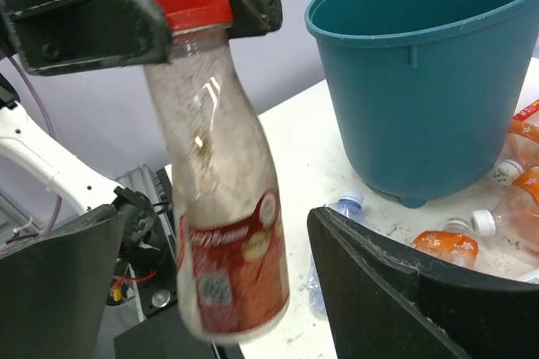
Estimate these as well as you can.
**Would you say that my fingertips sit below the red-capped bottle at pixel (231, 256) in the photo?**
No.

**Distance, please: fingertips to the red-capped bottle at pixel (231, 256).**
0.034 m.

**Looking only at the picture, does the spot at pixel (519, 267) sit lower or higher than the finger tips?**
Lower.

